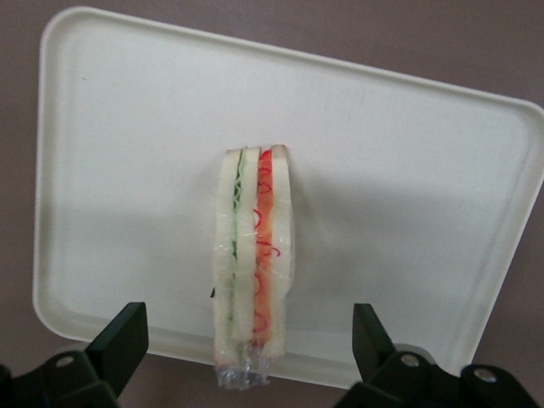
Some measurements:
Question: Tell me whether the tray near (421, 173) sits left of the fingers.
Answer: no

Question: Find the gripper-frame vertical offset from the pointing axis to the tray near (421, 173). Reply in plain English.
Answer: 5.2 cm up in the wrist view.

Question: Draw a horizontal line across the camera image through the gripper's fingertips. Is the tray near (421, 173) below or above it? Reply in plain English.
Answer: The tray near (421, 173) appears above the gripper's fingertips in the camera image.

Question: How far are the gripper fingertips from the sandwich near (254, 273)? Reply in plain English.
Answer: About 4.4 cm from the sandwich near (254, 273).

